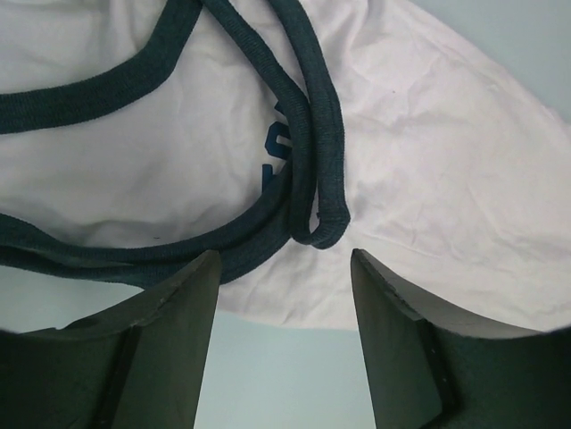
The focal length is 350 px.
<question>Is the white cloth near (x=459, y=160) to the left of the parallel jaws? (Y/N)</question>
<answer>N</answer>
<question>To get to the white cloth near (x=459, y=160), must the navy strap near (x=278, y=216) move right or left in the picture?</question>
<answer>right</answer>
